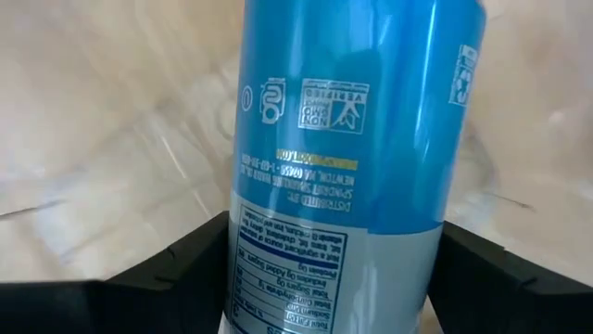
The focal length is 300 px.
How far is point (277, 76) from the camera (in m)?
0.066
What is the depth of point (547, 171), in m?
0.157
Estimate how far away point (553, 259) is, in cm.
16.3
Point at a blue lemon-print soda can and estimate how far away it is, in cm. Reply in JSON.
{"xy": [359, 65], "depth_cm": 6.1}
